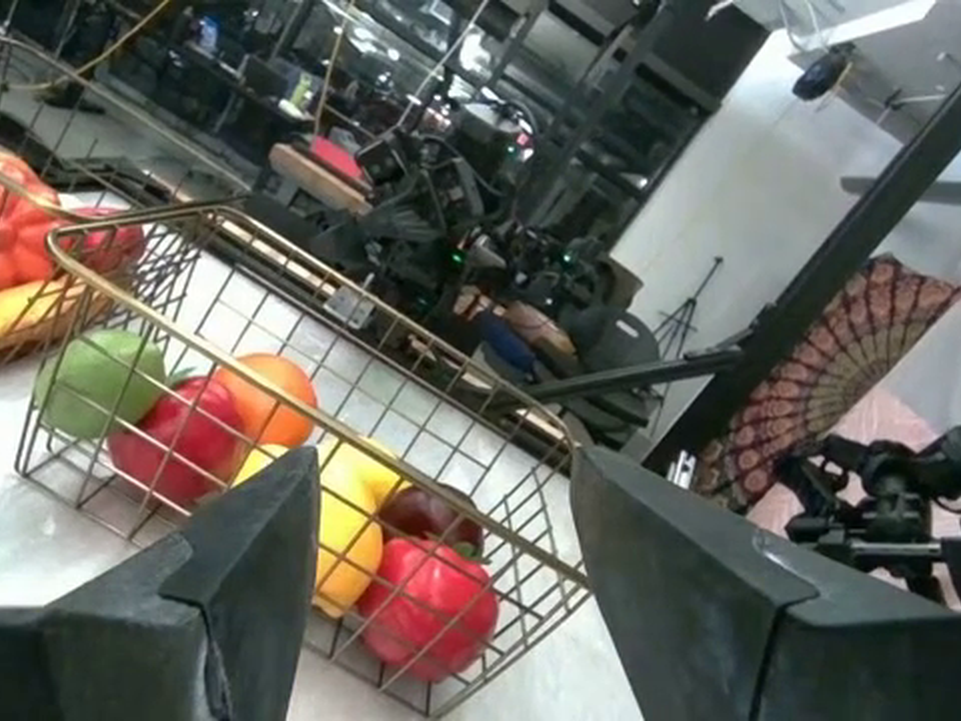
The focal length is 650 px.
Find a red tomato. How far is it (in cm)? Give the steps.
Location: (449, 579)
Edge pixels: (373, 584), (489, 639)
Apparent size = √((489 − 373)² + (639 − 584)²) = 128 px
Actual size ≈ 6.1 cm
Distance from the camera = focal length × actual size / apparent size = 650 × 6.1 / 128 = 31.0 cm
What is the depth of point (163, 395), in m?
0.308
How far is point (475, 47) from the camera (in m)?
3.928
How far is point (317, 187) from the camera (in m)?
2.035
